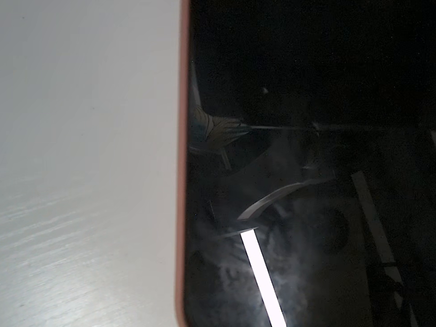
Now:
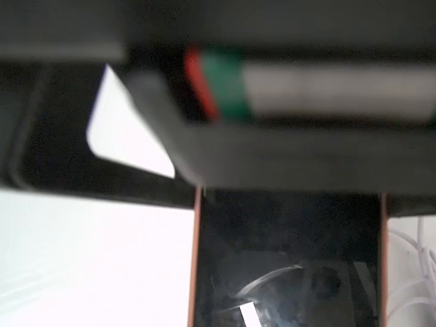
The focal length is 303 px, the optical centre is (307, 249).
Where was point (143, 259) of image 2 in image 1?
[132, 166]
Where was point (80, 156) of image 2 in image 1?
moved
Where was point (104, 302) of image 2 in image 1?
[85, 216]
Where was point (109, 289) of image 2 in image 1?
[90, 200]
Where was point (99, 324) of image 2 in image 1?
[80, 241]
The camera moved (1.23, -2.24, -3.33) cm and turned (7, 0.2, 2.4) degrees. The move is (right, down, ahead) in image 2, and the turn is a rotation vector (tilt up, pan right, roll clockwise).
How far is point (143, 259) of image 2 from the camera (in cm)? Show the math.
In image 1: (132, 166)
Lens distortion: small, but non-square pixels can throw off triangulation
Estimated depth ≈ 19.0 cm
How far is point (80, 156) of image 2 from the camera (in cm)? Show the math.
In image 1: it moved, so can't triangulate
Estimated depth ≈ 6.5 cm
